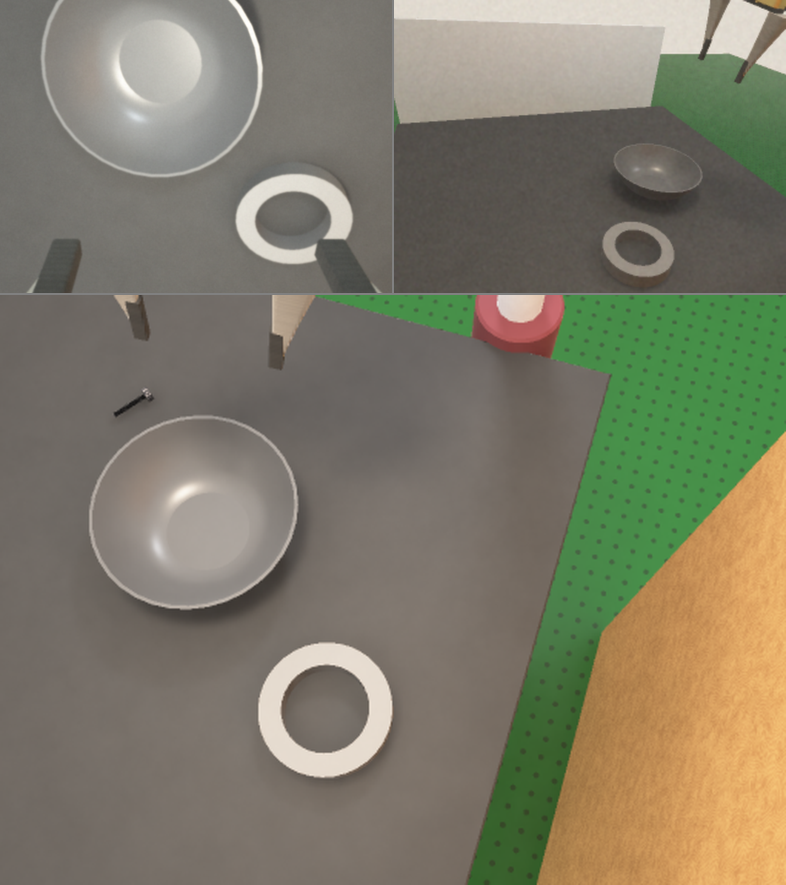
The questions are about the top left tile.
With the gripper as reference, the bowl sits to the left.
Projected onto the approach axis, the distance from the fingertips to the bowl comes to 28.4 cm.
